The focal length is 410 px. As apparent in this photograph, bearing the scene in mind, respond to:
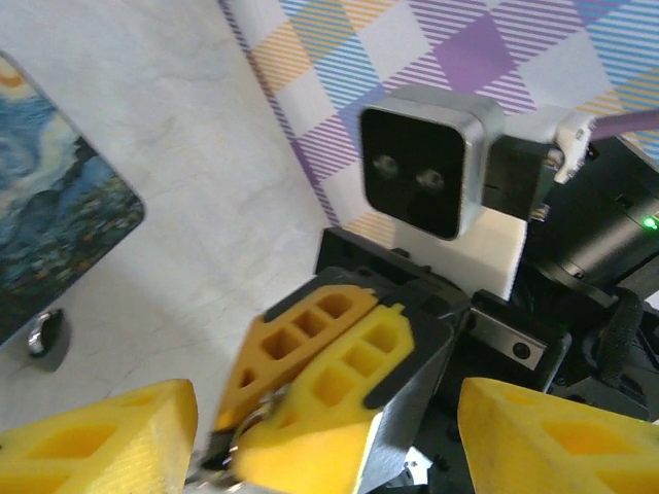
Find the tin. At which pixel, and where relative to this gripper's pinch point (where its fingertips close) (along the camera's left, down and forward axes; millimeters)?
[62, 226], offset (143, -47, 126)

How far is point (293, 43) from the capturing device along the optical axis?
0.68 meters

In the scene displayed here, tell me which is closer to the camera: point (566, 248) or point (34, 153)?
point (566, 248)

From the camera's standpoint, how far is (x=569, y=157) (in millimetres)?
122

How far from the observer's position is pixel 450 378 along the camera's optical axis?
15.0 centimetres

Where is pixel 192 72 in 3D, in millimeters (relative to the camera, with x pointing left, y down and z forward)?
(168, -225, 513)

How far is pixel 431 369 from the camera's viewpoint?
116 millimetres

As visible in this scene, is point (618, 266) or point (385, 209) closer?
point (385, 209)

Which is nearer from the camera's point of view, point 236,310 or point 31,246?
point 31,246

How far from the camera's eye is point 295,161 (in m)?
0.65

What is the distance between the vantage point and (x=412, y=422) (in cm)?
12.1

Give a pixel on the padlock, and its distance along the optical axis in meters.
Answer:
(51, 345), 0.233 meters

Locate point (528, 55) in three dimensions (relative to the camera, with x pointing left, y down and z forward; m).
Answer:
(-0.284, -0.268, 0.554)

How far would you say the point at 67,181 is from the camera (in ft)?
0.76

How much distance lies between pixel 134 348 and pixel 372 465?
251 mm

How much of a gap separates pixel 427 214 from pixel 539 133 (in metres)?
0.04

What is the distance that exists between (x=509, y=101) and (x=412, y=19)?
189 millimetres

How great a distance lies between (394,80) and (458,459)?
596 mm

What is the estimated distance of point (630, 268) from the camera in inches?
6.96
